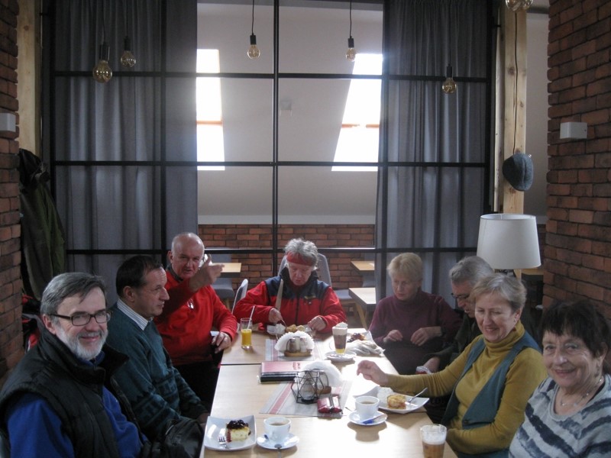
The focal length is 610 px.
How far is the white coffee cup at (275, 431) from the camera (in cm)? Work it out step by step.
Edge pixels: (277, 415), (277, 443)
Physical size ≈ 8.3 cm
Size in the image = 443 - 415 = 28 px
Distance = focal length × physical size / size in the image = 610 × 8.3 / 28 = 180.8 cm
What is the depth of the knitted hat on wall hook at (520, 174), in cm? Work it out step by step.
Edge pixels: (518, 151), (518, 191)
Physical size ≈ 26.7 cm
Size in the image = 191 - 151 = 40 px
Distance = focal length × physical size / size in the image = 610 × 26.7 / 40 = 407.2 cm
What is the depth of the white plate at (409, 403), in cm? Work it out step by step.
Edge pixels: (379, 400), (424, 406)
Physical size ≈ 15.8 cm
Size in the image = √((424 - 379)² + (406 - 400)²) = 45 px
Distance = focal length × physical size / size in the image = 610 × 15.8 / 45 = 214.2 cm
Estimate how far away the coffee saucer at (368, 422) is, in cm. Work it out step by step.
Edge pixels: (348, 418), (387, 418)
Physical size ≈ 12.8 cm
Size in the image = 387 - 348 = 39 px
Distance = focal length × physical size / size in the image = 610 × 12.8 / 39 = 200.2 cm
